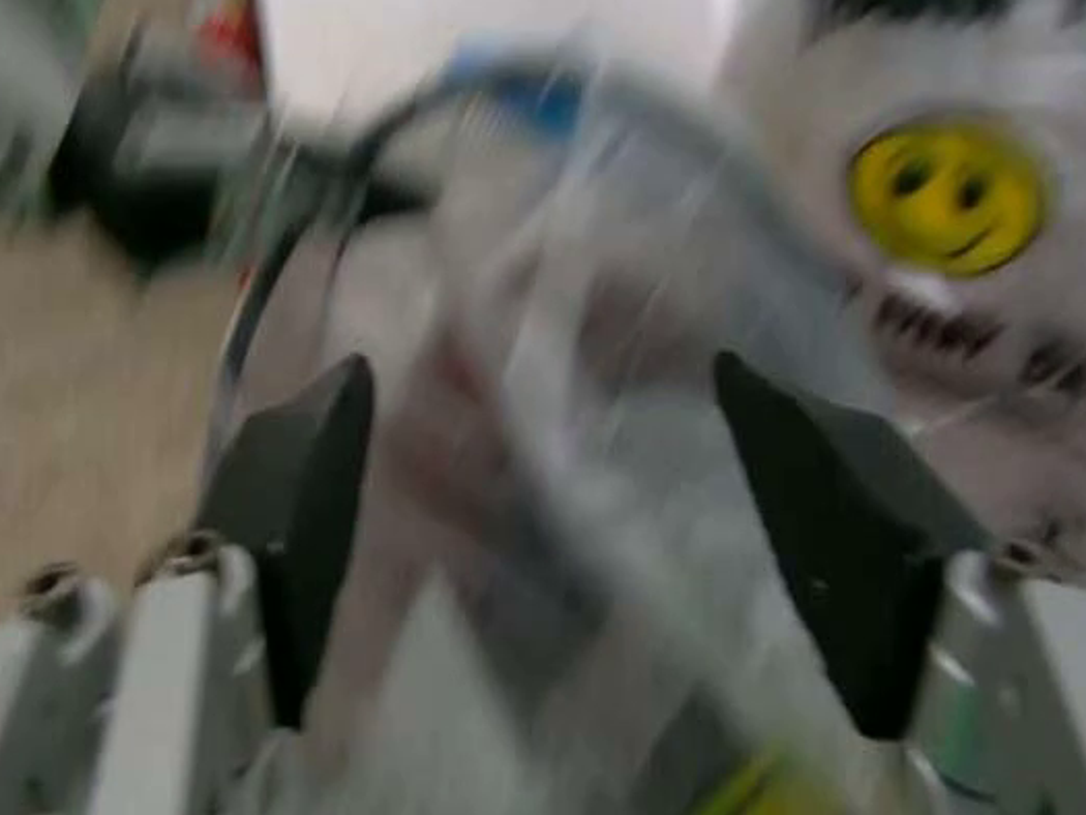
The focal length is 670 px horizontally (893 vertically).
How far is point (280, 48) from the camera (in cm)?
92.1
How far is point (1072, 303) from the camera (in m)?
0.319
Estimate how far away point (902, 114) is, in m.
0.388
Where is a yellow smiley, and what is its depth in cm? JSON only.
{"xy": [948, 195], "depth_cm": 36.8}
